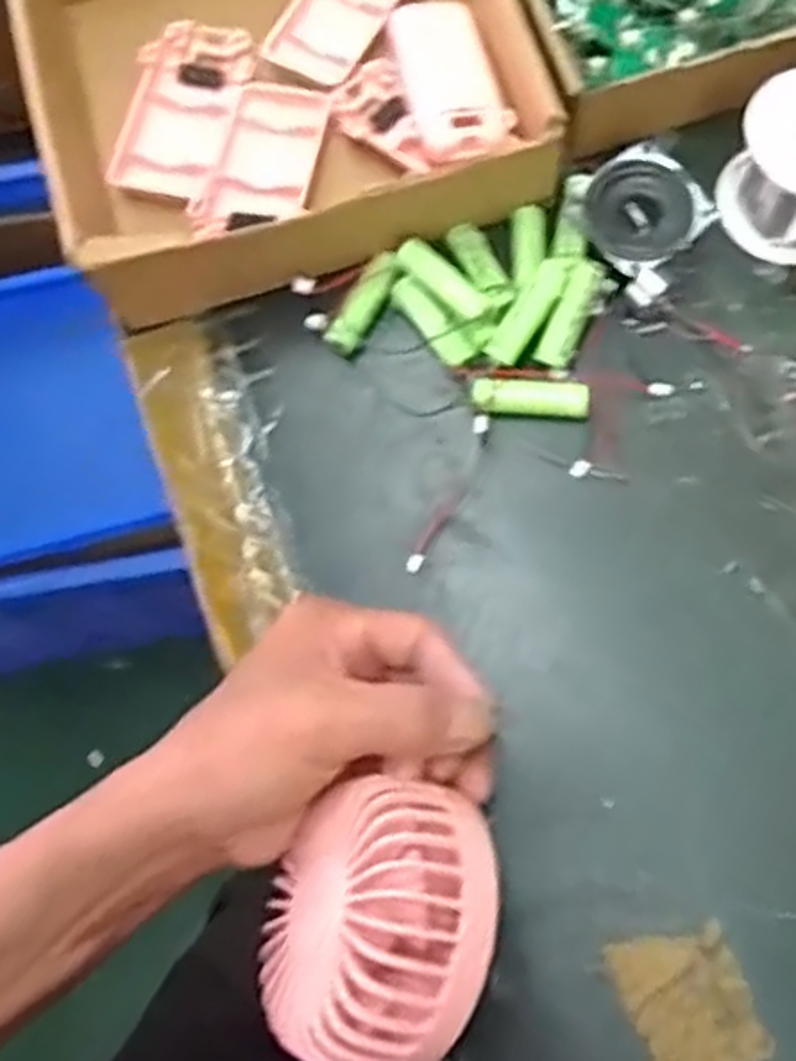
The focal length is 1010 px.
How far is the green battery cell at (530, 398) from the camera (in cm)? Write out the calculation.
Edge pixels: (469, 397), (590, 400)
Physical span ≈ 5.4 cm
Span in the image = √((590 - 469)² + (400 - 397)²) = 121 px
Depth = focal length · physical span / span in the image = 1010 · 5.4 / 121 = 45.1 cm
